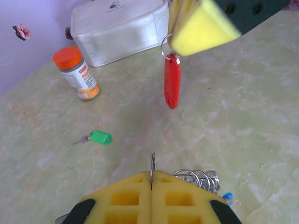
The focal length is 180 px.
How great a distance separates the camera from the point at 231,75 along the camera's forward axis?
371 mm

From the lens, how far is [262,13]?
0.106 metres

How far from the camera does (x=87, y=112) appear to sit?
39.0 centimetres

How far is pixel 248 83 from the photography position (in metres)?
0.346

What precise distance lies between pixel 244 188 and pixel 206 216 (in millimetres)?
218

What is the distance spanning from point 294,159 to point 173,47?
240 millimetres

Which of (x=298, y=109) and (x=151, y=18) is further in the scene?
(x=151, y=18)

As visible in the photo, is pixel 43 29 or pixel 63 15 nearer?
pixel 43 29

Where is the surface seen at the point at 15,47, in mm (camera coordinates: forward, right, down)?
(523, -384, -185)

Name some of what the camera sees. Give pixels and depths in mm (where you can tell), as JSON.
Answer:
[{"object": "red key tag", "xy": [172, 86], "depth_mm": 140}, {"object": "keyring", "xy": [153, 163]}]

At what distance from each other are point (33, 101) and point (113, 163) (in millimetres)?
301

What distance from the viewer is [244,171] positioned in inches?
9.77

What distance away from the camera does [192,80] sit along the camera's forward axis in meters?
0.384

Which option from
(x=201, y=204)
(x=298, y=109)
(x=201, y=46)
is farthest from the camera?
(x=298, y=109)

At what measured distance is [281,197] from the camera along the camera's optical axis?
0.220 m

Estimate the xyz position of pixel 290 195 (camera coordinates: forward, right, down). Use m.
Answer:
(0.219, 0.170, 0.102)

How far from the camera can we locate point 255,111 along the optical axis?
0.305 m
